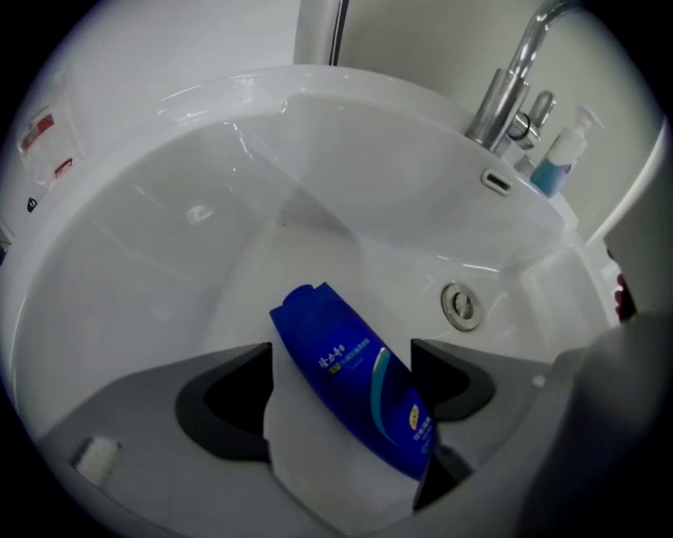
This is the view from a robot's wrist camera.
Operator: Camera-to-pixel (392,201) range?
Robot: 15.4 cm.
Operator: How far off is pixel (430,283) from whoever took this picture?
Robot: 17.5 cm.
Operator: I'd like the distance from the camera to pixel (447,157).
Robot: 11.4 cm.
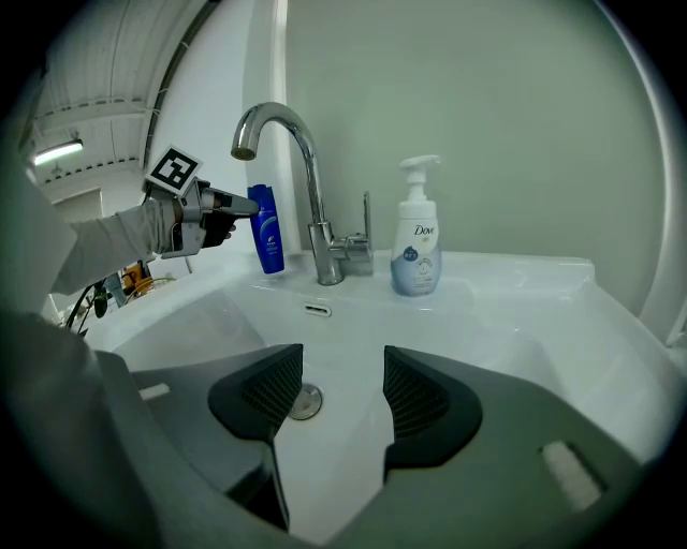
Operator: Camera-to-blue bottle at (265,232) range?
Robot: 28.5 cm.
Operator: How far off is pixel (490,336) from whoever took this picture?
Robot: 14.6 cm.
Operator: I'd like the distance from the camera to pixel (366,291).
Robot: 23.8 cm.
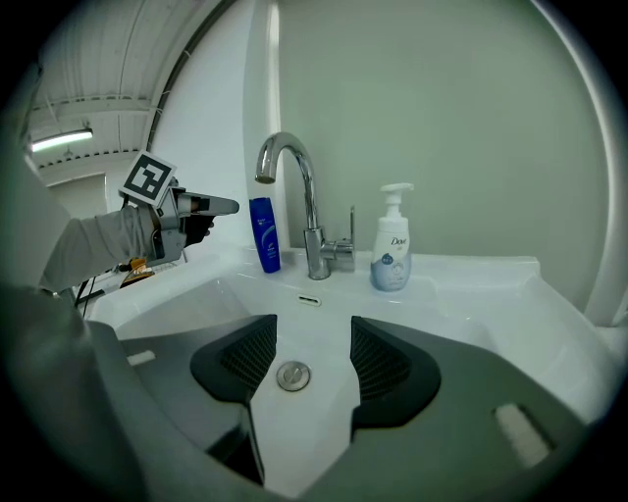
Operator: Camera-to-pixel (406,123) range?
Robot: 29.6 cm.
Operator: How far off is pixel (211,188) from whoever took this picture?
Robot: 53.6 cm.
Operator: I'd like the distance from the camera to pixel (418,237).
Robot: 36.9 cm.
